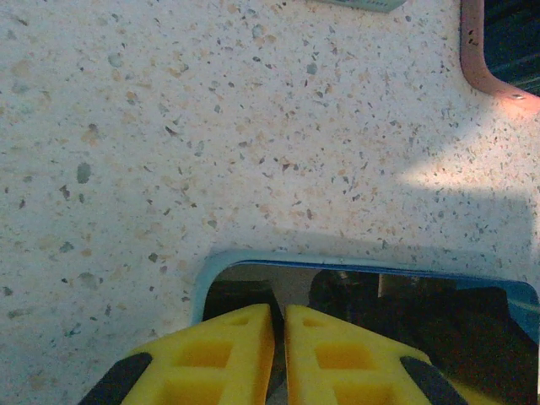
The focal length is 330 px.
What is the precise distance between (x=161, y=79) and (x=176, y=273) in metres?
0.058

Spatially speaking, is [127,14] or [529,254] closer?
[127,14]

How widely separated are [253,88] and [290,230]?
5.0cm

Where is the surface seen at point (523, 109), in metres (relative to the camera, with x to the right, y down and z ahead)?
(0.142, -0.052, 0.182)

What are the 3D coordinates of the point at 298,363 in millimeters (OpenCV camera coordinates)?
(5, 30, 60)

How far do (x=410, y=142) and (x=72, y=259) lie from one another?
132mm

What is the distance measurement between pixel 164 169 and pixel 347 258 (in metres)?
0.072

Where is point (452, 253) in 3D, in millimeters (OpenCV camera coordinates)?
(82, 23, 147)

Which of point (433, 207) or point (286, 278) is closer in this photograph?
point (286, 278)

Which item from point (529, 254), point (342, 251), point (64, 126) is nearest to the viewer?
point (64, 126)

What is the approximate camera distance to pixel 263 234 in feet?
0.356

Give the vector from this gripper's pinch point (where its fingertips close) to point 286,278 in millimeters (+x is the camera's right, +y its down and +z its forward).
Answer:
(4, -10, 12)

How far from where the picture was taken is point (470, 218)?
0.154 m

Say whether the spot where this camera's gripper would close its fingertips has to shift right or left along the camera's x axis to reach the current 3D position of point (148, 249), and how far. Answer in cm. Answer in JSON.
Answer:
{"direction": "left", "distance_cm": 3.6}

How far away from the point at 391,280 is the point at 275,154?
6.4 centimetres

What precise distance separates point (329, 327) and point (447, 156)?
114 millimetres

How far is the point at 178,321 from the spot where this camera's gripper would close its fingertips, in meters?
0.028

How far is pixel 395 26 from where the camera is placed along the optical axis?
0.469 feet

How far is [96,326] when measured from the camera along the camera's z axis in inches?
3.38

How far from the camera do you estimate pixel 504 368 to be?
139 millimetres

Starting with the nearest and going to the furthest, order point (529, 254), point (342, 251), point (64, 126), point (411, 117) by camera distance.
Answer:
point (64, 126)
point (342, 251)
point (411, 117)
point (529, 254)

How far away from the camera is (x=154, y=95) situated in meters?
0.097

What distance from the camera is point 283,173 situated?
11.3 centimetres

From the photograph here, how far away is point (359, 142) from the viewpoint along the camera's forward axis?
0.423 ft

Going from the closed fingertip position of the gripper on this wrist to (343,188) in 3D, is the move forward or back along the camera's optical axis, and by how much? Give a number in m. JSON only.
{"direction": "forward", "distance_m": 0.031}

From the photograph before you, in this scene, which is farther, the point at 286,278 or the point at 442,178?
the point at 442,178

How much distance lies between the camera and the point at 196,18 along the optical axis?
10.4 cm
